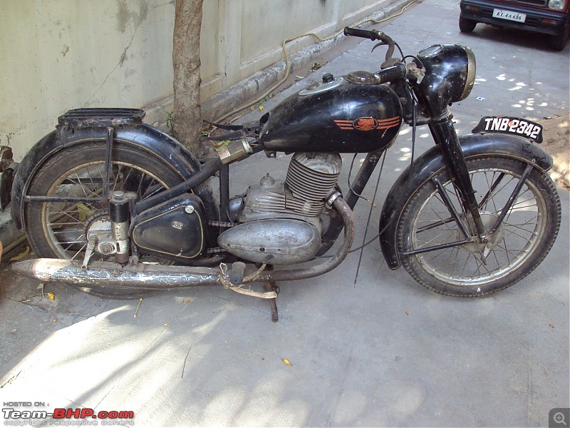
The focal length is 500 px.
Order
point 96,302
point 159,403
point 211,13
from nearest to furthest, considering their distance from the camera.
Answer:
point 159,403 → point 96,302 → point 211,13

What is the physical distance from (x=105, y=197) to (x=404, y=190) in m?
1.42

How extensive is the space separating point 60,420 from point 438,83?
2.11 m

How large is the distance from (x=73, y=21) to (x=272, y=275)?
193 cm

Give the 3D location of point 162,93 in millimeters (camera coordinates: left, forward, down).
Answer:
(960, 3869, -943)

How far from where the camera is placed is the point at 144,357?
2.28m

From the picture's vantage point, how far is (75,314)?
8.14 feet

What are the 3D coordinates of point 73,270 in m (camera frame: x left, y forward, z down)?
(0.98, 2.29, 0.26)

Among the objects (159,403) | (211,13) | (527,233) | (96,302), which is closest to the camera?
(159,403)

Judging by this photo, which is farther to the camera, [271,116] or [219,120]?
[219,120]

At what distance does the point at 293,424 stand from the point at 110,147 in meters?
1.42

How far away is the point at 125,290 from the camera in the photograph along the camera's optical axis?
2543 millimetres

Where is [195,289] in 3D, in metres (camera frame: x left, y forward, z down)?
(0.48, 2.68, 0.41)

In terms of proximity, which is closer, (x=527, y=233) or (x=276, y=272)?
(x=276, y=272)

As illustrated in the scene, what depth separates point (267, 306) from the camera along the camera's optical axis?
8.48 ft

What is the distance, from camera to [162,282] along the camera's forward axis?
7.61 ft

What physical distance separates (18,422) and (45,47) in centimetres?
196

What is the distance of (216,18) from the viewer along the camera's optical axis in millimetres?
4234

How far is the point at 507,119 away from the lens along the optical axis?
7.89ft

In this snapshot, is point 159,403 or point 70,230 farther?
point 70,230

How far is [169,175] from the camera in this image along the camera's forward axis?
90.9 inches

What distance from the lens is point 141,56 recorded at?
3.55 metres

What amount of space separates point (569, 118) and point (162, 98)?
147 inches
